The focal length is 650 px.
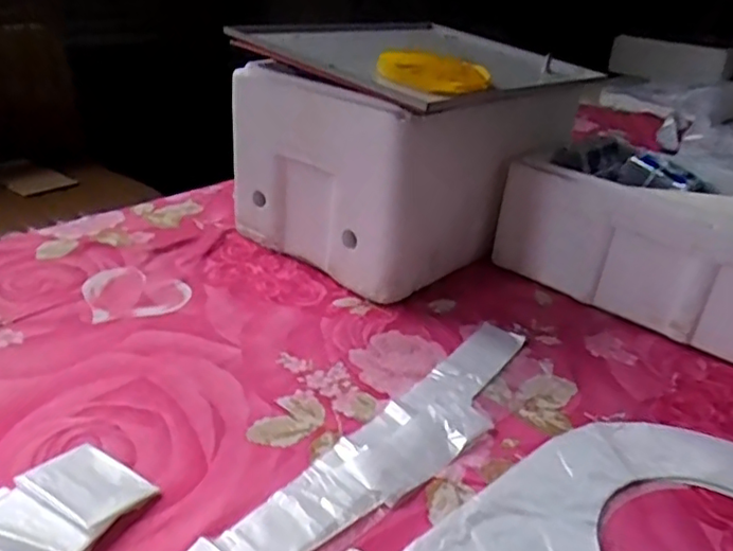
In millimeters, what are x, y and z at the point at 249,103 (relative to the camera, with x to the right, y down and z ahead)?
(-141, -207, 780)

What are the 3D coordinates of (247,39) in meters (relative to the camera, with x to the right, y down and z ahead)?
(-0.137, -0.272, 0.748)

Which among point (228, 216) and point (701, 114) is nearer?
point (228, 216)

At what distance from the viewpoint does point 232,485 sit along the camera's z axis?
50.6 cm

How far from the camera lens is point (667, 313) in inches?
29.34

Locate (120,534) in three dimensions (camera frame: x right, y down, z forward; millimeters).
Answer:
(-174, 183, 458)

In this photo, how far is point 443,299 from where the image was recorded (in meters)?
0.79

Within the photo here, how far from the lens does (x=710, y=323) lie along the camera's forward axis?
0.71 meters

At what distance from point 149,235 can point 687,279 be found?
2.176 feet

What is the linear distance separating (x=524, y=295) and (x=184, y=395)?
0.44 meters

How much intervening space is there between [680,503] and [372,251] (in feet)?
1.29

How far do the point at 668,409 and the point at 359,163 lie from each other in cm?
40.6

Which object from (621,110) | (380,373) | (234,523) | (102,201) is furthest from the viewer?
(621,110)

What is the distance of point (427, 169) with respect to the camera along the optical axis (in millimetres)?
726

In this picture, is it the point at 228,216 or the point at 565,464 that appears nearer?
the point at 565,464

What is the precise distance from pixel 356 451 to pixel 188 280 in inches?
13.57

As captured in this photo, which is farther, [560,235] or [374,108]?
[560,235]

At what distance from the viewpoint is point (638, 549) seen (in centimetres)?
48.6

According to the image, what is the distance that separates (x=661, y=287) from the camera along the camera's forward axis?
0.75 m

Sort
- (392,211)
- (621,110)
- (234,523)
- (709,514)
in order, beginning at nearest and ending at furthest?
(234,523) < (709,514) < (392,211) < (621,110)

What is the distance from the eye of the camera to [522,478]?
1.743ft

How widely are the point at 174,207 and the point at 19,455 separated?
49.8 centimetres

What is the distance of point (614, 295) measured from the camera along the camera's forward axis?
77.7cm
